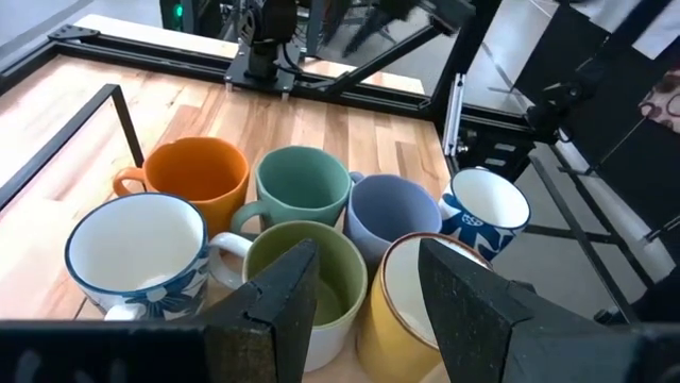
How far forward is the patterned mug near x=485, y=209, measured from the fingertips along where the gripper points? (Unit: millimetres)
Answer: 208 mm more.
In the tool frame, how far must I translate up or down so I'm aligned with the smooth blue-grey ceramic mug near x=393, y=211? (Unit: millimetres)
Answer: Move 87 mm down.
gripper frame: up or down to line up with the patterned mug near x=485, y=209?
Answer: It's down.
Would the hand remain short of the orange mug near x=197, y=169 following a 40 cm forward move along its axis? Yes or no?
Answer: No.
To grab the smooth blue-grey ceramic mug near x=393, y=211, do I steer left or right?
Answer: I'm going with right.
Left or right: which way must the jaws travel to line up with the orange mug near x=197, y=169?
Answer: Left!
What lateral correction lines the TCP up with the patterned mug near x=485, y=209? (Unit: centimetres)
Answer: Maybe 12.6 cm to the right.
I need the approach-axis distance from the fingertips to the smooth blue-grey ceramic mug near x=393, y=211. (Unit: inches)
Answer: Approx. 9.6 in.
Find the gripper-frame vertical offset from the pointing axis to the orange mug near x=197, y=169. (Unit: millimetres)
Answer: You'd move 38 mm down.
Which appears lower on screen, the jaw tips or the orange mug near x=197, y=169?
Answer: In the picture, the jaw tips appear lower than the orange mug near x=197, y=169.
